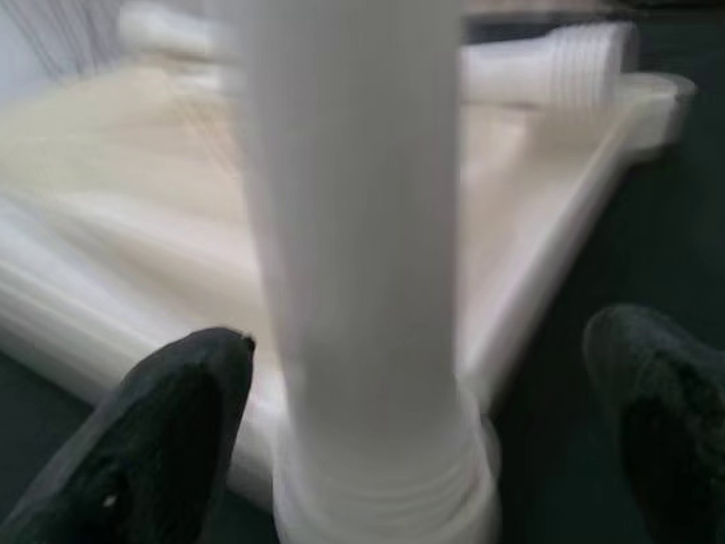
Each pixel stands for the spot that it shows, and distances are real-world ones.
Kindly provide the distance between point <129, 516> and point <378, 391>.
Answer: roughly 4.1 cm
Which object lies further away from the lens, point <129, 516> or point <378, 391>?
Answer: point <378, 391>
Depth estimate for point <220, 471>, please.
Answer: roughly 8.0 cm
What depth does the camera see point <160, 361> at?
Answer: roughly 7.4 cm
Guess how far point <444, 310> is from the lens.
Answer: roughly 8.8 cm
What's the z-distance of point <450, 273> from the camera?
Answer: roughly 8.7 cm
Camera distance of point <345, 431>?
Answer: roughly 9.6 cm
